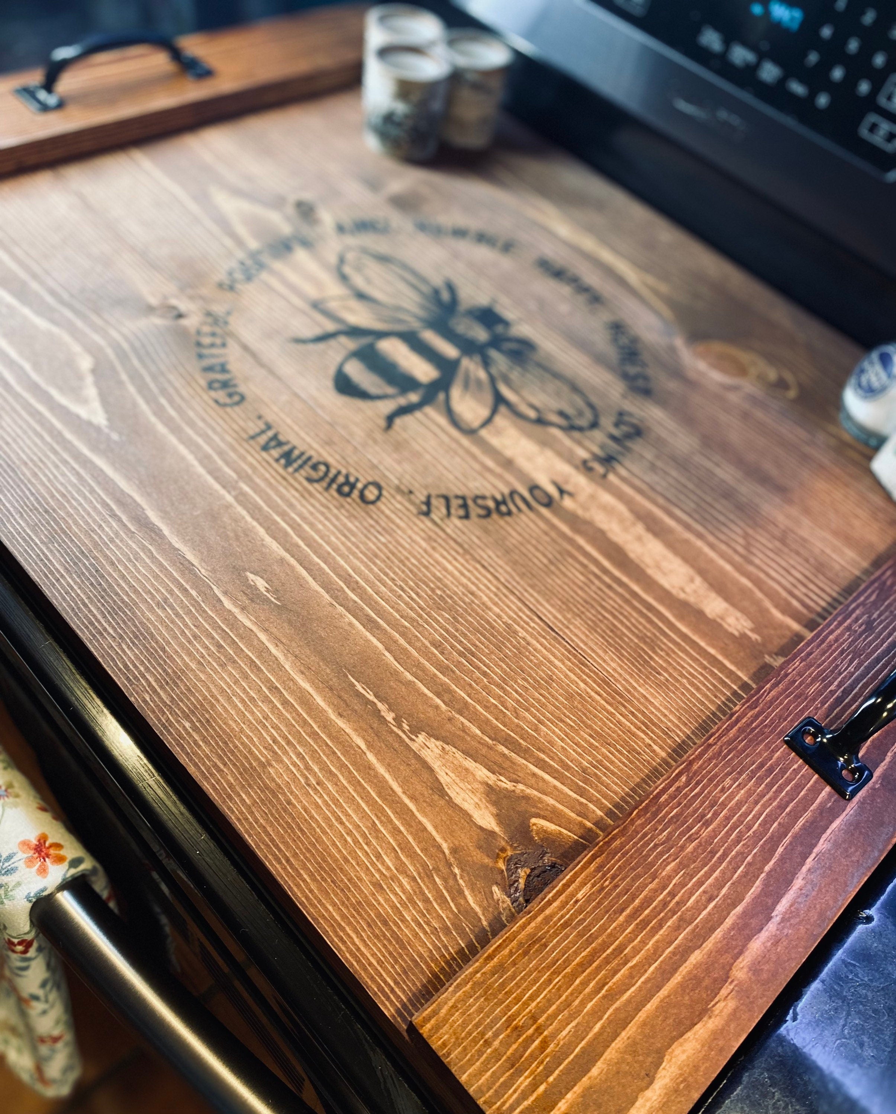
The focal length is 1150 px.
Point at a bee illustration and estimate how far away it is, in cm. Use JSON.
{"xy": [439, 350], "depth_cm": 79.5}
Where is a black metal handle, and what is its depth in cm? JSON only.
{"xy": [94, 47], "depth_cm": 83.3}
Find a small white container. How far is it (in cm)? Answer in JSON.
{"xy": [474, 87], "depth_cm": 91.8}
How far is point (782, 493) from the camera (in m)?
0.768
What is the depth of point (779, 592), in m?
0.712
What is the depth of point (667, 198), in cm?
95.6
